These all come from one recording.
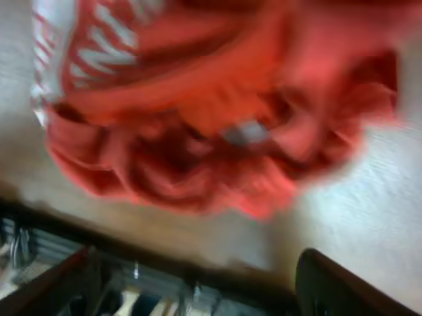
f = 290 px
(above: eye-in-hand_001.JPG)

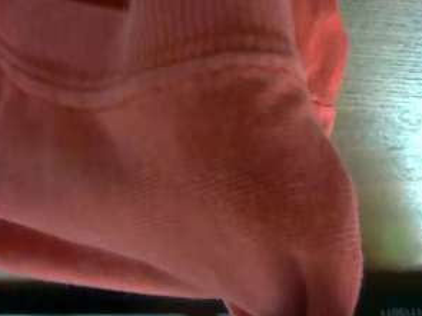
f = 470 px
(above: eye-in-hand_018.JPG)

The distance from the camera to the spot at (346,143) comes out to 241 mm.
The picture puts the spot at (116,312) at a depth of 324 mm.
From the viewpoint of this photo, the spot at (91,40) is 198 mm away.
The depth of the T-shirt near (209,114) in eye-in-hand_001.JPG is 187 mm.
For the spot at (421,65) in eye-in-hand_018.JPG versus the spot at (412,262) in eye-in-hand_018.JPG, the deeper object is the spot at (412,262) in eye-in-hand_018.JPG.
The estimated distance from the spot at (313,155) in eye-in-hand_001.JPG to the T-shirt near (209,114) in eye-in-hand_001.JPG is 71 mm.
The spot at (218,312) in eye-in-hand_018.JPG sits 317 mm from the camera.
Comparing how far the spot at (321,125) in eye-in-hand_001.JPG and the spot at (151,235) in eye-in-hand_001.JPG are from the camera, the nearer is the spot at (321,125) in eye-in-hand_001.JPG.
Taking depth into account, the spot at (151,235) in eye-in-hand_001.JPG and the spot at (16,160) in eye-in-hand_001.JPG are 178 mm apart.
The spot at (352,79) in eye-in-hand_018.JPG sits 218 mm from the camera.
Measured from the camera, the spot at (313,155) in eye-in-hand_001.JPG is 184 mm away.
